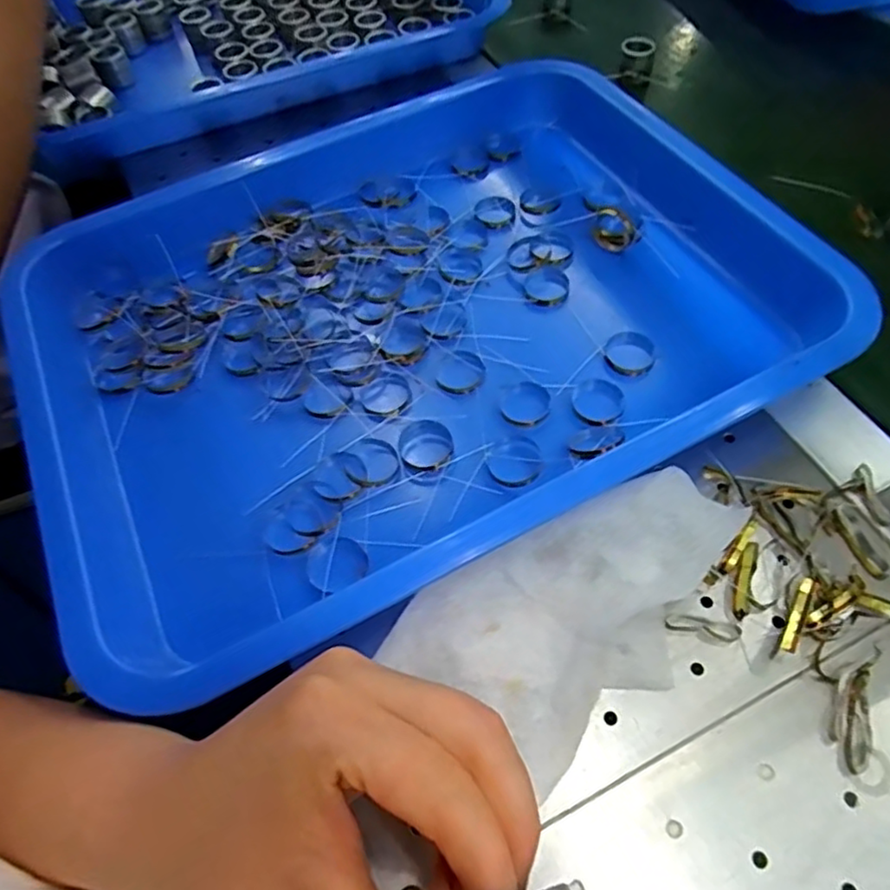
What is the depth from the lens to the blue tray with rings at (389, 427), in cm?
34.1
